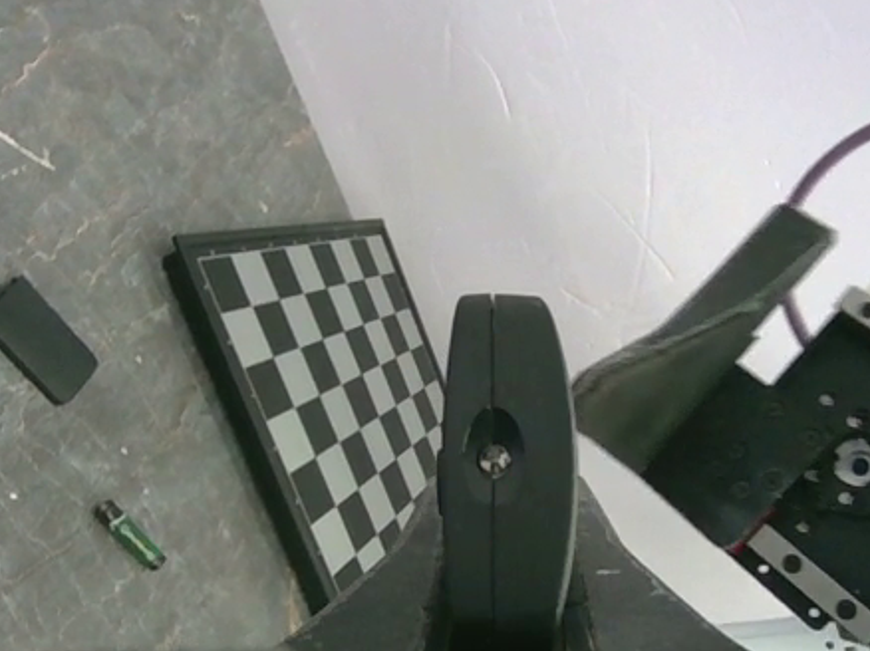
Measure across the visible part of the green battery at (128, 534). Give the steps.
Physical span ≈ 4.4 cm
Edge pixels: (98, 504), (160, 566)
Span in the image = √((160 - 98)² + (566 - 504)²) = 88 px
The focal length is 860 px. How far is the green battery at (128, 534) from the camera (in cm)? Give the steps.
Distance from the camera = focal length · physical span / span in the image = 860 · 4.4 / 88 = 43.0 cm
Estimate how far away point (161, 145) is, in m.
0.553
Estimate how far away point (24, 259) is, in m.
0.420
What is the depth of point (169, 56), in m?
0.593
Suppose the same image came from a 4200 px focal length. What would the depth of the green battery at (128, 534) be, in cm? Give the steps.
Distance from the camera = focal length · physical span / span in the image = 4200 · 4.4 / 88 = 210.0 cm
